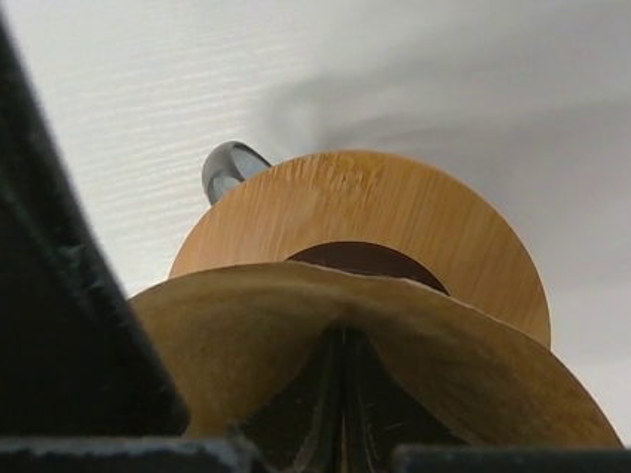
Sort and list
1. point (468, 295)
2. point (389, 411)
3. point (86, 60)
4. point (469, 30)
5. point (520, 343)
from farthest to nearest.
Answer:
point (86, 60), point (469, 30), point (468, 295), point (520, 343), point (389, 411)

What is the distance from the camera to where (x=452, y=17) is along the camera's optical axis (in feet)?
0.823

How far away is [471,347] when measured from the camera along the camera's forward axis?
111mm

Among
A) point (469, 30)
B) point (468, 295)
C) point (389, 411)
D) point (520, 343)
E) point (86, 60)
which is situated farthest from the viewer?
point (86, 60)

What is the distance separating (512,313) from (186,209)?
0.171m

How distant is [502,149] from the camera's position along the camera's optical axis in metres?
0.258

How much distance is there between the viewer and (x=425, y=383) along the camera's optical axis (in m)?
0.114

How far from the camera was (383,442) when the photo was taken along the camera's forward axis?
0.075 m

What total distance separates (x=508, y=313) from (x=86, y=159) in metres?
0.212

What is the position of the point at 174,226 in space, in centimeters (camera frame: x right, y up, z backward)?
(-6.7, 0.5, -28.3)

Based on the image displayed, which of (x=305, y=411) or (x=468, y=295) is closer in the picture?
(x=305, y=411)

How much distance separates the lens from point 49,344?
2.19 inches

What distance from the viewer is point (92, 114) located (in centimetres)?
27.9

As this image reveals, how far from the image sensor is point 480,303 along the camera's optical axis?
0.162 m

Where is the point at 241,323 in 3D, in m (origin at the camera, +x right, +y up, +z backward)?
(-0.016, -0.019, -0.123)

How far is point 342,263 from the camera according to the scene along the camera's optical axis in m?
0.165

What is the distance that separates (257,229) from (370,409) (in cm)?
8.8

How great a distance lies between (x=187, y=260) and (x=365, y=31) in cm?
14.1

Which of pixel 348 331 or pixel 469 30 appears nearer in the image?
pixel 348 331

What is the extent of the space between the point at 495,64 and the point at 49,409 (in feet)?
0.789

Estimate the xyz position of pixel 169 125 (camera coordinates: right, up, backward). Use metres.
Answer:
(-0.067, 0.051, -0.275)

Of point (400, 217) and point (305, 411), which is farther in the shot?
point (400, 217)

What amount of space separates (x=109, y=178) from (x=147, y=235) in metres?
0.032
